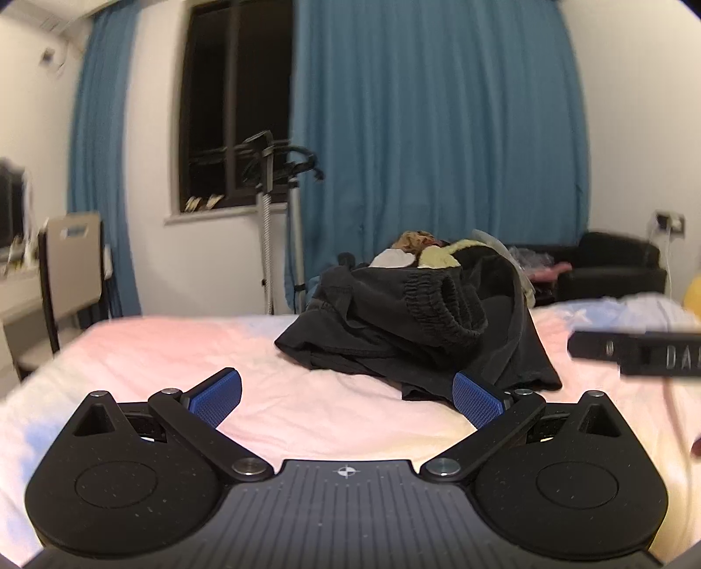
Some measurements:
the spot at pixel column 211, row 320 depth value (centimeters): 59
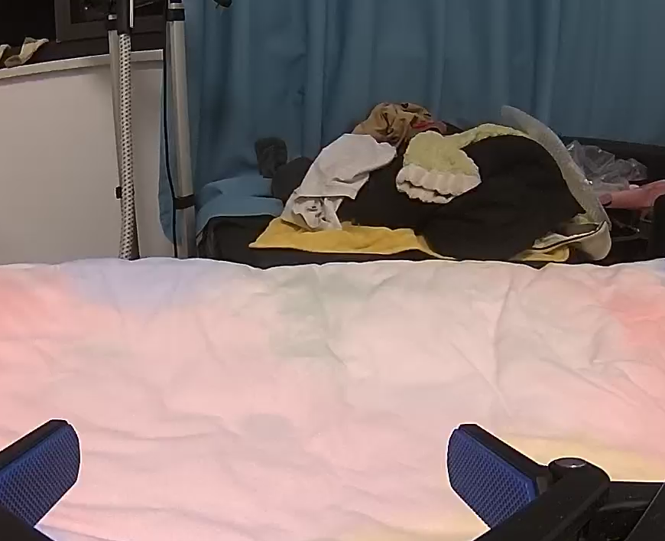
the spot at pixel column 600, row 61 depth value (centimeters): 153
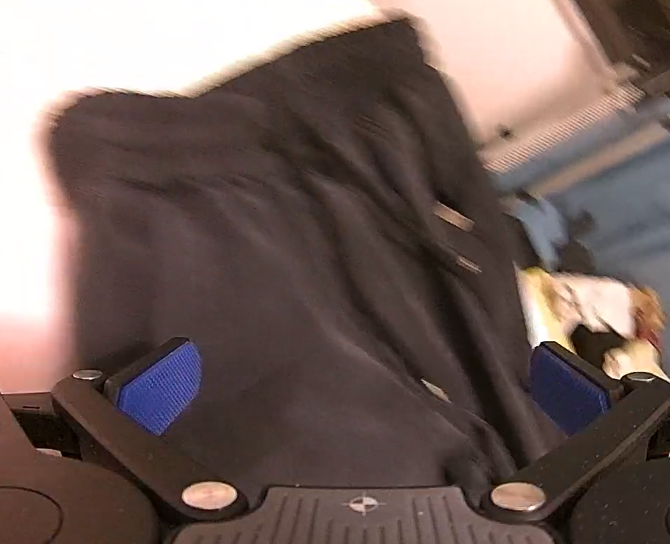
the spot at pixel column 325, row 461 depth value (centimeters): 29
